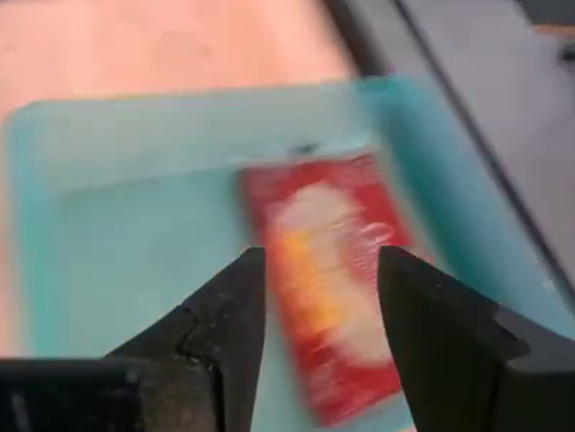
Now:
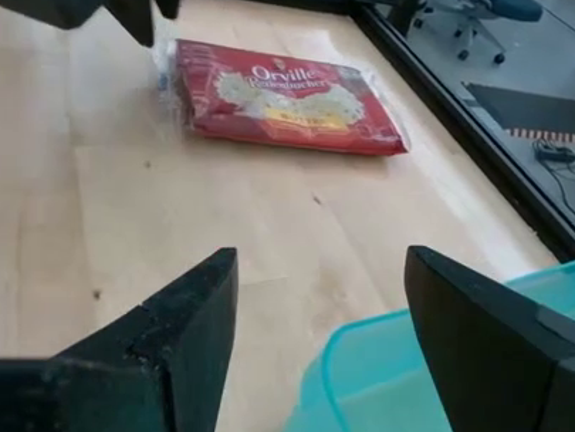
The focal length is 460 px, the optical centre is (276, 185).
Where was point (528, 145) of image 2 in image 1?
[554, 43]
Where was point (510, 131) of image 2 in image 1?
[538, 27]
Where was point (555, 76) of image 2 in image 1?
out of view
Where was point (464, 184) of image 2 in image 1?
[324, 71]
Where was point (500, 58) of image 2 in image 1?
out of view
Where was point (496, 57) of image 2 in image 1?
out of view
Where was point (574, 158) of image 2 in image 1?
out of view
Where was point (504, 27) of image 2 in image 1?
out of view
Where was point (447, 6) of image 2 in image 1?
out of view
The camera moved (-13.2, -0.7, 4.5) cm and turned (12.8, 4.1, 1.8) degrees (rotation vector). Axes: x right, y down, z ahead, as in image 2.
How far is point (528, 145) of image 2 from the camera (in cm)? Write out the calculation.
Match in image 1: (554, 43)
Lens distortion: small
Without the rotation = (554, 43) rotated by (-12.8, -4.1, -1.8) degrees = (498, 146)
Disparity in x = 498 - 528 = -30 px
Pixels from centre = 498 - 276 = 222 px
Depth = (focal length * move right - pixels from centre * move ahead) / disparity = (460 * (-13.2) - 222 * 4.5) / (-30) = (-6072 - 999) / (-30) = -7071 / (-30) = 235.7 cm
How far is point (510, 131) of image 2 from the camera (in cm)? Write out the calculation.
Match in image 1: (538, 27)
Lens distortion: small
Without the rotation = (538, 27) rotated by (-12.8, -4.1, -1.8) degrees = (481, 132)
Disparity in x = 481 - 510 = -29 px
Pixels from centre = 481 - 276 = 205 px
Depth = (focal length * move right - pixels from centre * move ahead) / disparity = (460 * (-13.2) - 205 * 4.5) / (-29) = (-6072 - 922.5) / (-29) = -6994.5 / (-29) = 241.2 cm
